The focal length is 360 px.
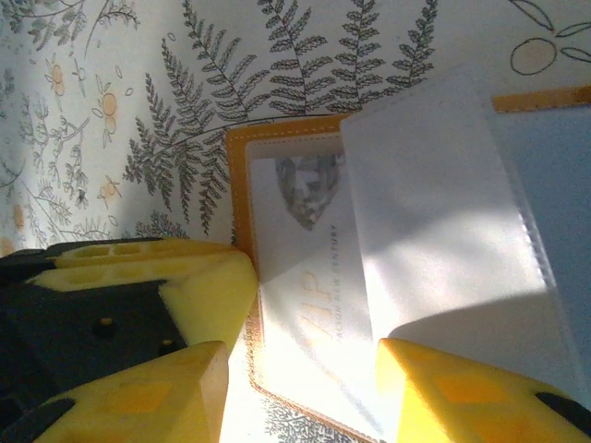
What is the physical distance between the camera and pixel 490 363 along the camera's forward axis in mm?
82

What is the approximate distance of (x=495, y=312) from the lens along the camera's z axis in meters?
0.081

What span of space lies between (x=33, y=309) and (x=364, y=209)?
86mm

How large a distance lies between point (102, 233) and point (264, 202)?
12.9 centimetres

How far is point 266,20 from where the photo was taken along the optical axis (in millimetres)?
119

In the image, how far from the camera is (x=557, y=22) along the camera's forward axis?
7.6 centimetres

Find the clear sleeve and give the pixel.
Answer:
(434, 212)

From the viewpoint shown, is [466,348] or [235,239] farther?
[235,239]

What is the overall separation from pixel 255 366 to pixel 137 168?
10.9 cm

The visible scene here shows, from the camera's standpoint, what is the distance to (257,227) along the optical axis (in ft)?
0.429

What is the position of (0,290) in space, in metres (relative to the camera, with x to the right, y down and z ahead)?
(-0.083, 0.019, 0.099)

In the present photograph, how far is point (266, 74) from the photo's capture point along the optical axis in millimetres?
122

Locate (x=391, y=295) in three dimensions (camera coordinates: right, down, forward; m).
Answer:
(0.025, 0.020, 0.097)

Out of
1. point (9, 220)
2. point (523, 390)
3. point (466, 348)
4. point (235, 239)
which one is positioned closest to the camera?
point (523, 390)

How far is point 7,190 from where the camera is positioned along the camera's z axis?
0.930 feet

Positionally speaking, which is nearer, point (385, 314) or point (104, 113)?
point (385, 314)

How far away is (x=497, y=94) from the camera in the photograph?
0.279 feet

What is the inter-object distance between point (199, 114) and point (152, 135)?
0.033m
